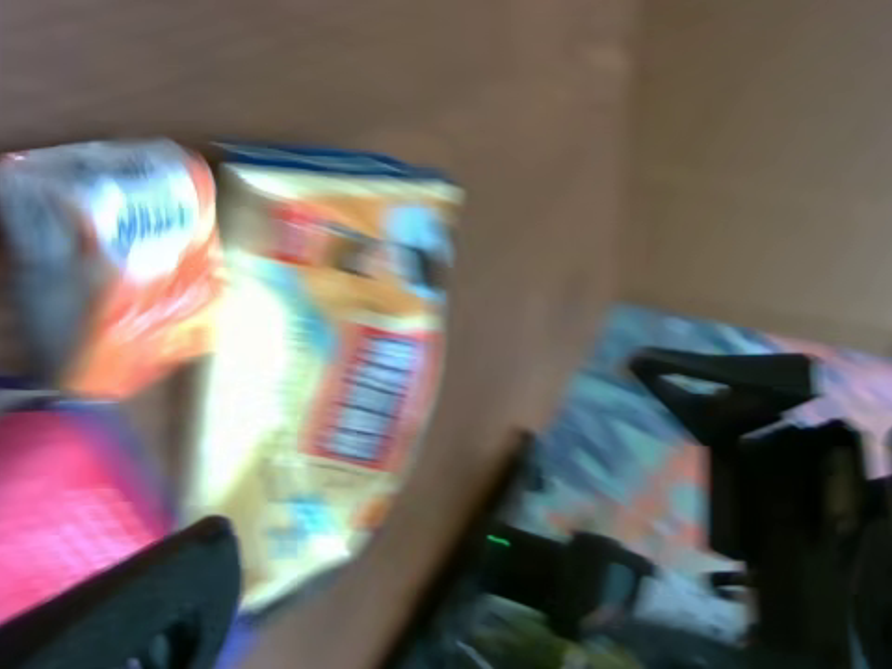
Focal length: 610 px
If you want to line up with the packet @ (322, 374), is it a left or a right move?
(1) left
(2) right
(1)
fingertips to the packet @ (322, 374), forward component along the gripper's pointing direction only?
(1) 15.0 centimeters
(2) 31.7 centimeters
(1)
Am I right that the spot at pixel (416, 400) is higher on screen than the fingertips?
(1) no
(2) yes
(2)
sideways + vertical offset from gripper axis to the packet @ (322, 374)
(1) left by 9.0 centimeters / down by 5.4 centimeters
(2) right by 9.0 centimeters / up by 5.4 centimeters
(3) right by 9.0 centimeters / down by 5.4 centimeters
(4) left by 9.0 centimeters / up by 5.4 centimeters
(1)
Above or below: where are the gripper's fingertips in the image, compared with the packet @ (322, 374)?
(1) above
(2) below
(2)
